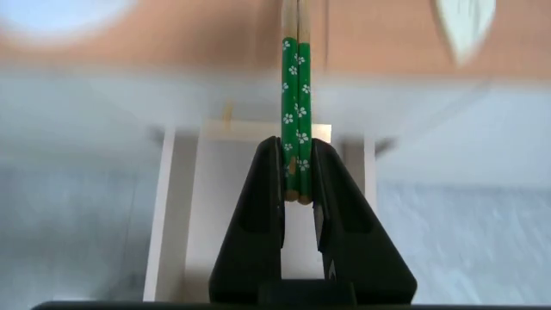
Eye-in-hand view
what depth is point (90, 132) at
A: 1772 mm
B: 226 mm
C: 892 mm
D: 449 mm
D
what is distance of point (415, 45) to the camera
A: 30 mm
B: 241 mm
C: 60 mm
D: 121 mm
B
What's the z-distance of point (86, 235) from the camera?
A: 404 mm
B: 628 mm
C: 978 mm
C
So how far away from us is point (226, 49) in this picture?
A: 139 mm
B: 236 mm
B
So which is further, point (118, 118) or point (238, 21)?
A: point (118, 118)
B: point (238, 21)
A
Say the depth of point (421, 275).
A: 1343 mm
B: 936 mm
B
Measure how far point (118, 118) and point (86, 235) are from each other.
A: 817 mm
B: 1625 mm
A
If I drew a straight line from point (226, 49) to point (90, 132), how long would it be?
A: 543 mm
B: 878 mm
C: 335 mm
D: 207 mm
C
